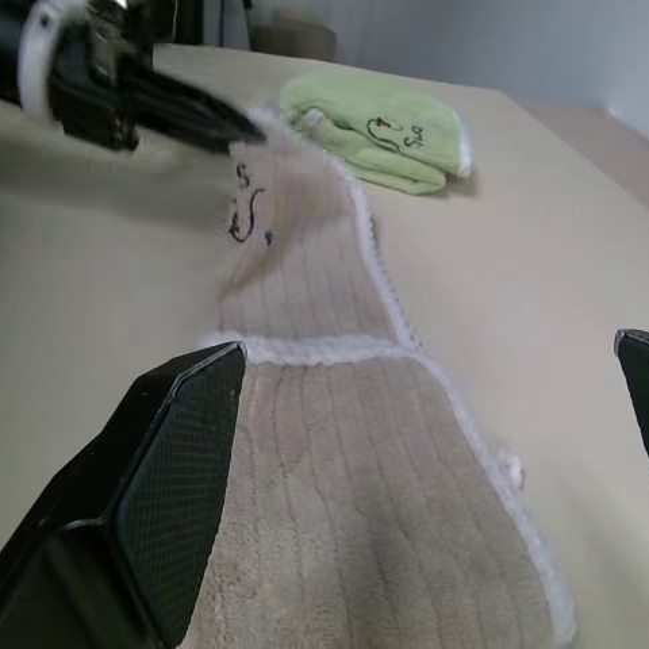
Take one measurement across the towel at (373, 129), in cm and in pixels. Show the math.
Actual span ≈ 16.8 cm
Edge pixels: (280, 98), (470, 162)
Span in the image = √((470 − 280)² + (162 − 98)²) = 200 px
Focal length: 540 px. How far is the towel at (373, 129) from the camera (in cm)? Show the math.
Depth = focal length × actual span / span in the image = 540 × 16.8 / 200 = 45.4 cm
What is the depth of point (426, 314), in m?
0.317
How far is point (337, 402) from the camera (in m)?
0.246
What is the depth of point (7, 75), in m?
0.263
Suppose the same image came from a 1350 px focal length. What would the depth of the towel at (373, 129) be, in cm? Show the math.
Depth = focal length × actual span / span in the image = 1350 × 16.8 / 200 = 113.4 cm
